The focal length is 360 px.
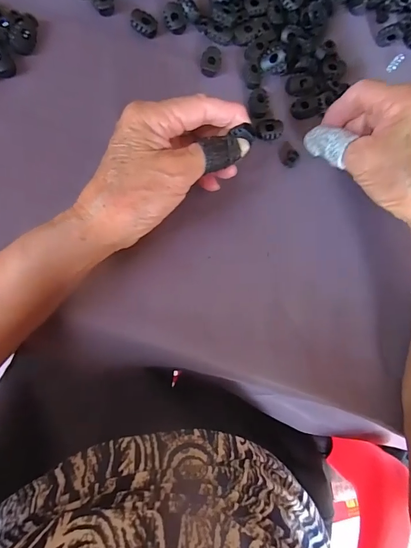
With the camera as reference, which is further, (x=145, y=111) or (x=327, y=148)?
(x=327, y=148)

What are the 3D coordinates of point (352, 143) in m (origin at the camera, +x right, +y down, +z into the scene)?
(0.108, -0.096, 0.264)

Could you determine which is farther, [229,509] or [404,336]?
[404,336]

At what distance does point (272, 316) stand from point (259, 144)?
0.145 meters

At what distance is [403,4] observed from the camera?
329 millimetres

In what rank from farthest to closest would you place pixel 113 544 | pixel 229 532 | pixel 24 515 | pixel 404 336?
pixel 404 336, pixel 24 515, pixel 229 532, pixel 113 544

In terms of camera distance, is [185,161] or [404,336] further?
[404,336]

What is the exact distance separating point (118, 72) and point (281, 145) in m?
0.149

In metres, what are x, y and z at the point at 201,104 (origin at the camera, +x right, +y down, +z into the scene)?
(-0.003, -0.108, 0.231)

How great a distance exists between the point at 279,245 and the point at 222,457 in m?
0.176

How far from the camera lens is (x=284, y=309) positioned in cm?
29.8

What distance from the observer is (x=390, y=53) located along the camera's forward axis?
33.4 centimetres

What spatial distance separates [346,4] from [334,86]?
8.6 cm

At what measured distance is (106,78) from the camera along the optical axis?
29.7cm

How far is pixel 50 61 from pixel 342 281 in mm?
295

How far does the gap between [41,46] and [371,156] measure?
26.4 cm

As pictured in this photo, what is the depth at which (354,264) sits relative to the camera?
302mm

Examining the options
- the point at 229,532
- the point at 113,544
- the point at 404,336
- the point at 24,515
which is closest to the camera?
the point at 113,544

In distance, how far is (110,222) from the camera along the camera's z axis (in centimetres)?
21.4

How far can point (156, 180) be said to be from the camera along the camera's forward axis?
22.0cm

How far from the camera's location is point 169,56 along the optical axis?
0.302 meters

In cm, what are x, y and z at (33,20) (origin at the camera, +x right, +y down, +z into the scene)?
(-13.1, -19.3, 27.6)

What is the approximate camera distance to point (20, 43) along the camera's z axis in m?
0.275
